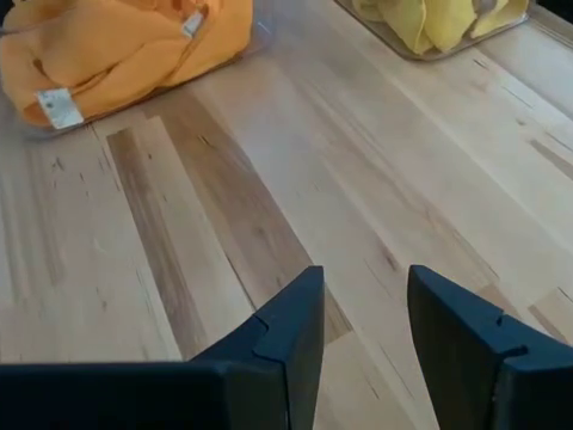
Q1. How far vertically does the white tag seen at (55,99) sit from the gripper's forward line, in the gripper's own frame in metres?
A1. 0.036 metres up

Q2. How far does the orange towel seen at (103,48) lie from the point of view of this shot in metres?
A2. 0.287 metres

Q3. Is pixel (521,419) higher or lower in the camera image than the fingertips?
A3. lower

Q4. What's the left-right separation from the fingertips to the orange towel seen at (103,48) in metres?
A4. 0.185 metres to the left

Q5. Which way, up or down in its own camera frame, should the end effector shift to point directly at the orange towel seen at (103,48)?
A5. up

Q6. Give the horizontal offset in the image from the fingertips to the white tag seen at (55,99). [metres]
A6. 0.224 metres to the left

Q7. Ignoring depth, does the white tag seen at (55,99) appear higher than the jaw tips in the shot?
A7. yes

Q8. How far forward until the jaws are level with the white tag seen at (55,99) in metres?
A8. 0.208 metres

